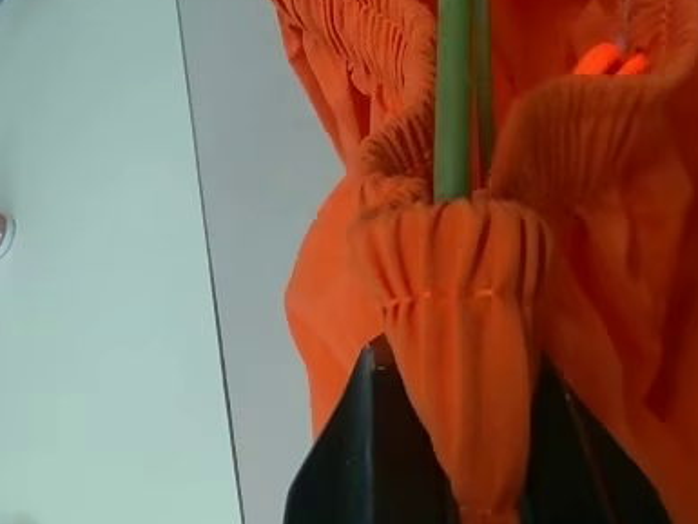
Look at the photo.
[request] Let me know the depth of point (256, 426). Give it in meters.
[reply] 0.345 meters
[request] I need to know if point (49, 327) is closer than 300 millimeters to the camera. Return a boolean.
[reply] False
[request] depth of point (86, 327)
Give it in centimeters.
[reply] 47.7 centimeters
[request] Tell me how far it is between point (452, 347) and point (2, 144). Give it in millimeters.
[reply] 685 millimeters
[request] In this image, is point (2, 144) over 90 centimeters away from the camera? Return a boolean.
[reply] False
